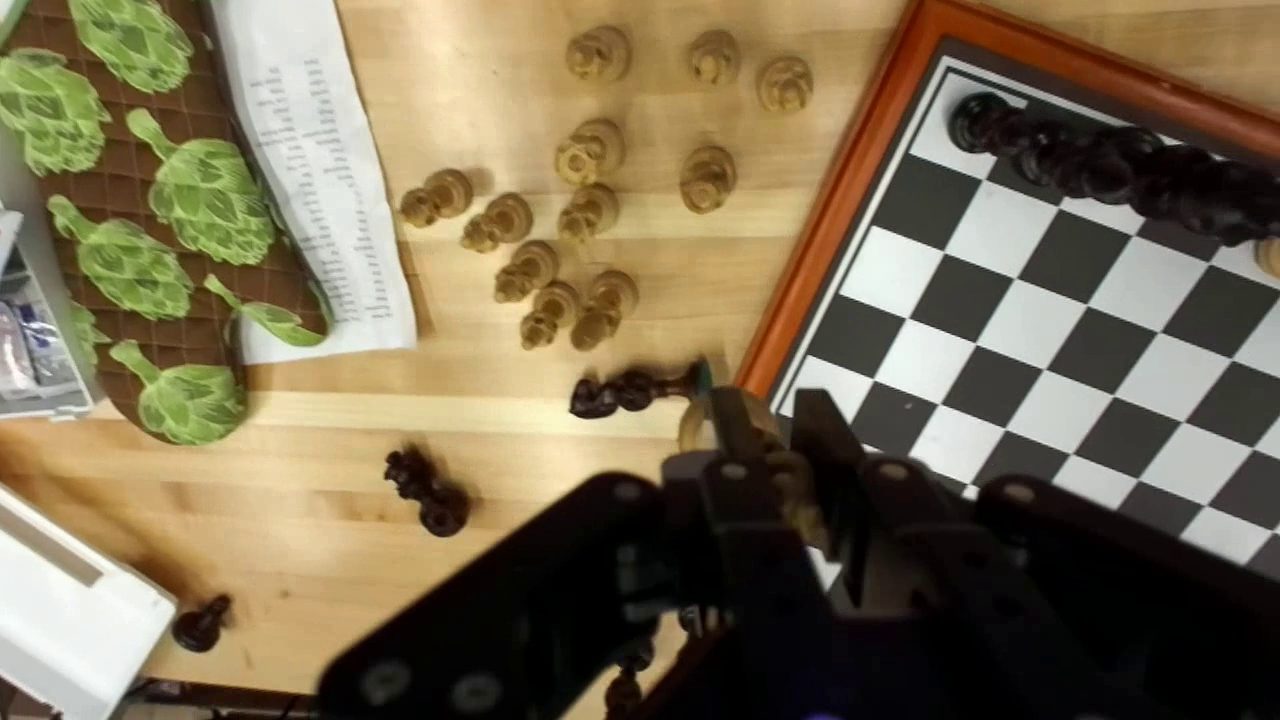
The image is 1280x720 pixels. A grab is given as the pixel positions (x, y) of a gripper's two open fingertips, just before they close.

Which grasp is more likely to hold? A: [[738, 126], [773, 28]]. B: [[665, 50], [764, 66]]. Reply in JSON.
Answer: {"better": "B", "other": "slips"}

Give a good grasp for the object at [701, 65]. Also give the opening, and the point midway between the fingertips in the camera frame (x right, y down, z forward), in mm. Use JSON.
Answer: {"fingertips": [[713, 13], [714, 104]], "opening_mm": 41, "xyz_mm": [36, -147, 358]}

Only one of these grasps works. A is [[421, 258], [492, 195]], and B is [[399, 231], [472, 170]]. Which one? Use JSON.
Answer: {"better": "B", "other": "slips"}

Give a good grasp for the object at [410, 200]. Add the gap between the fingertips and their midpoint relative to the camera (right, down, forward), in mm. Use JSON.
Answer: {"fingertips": [[394, 224], [477, 176]], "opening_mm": 58, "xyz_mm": [-113, -87, 401]}

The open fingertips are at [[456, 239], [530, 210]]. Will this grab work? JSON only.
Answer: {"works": true}

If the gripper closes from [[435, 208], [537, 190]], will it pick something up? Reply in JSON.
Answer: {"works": false, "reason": "slips"}

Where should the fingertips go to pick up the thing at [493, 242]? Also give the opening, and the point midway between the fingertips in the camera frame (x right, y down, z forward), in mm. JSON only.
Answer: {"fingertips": [[451, 236], [536, 223]], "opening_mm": 50, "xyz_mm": [-80, -71, 398]}

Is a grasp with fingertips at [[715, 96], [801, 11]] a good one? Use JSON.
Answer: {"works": false, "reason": "slips"}

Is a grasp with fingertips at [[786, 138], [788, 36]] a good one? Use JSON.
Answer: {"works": true}

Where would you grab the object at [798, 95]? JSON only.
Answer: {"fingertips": [[750, 108], [831, 67]]}

